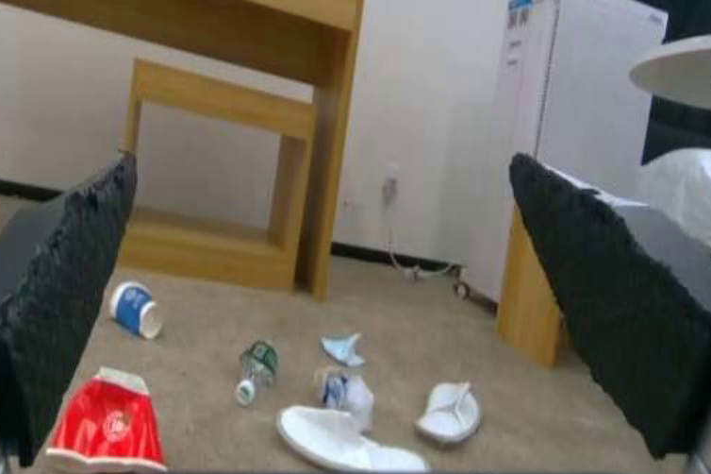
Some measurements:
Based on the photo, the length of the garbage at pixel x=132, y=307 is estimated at 0.133 meters.
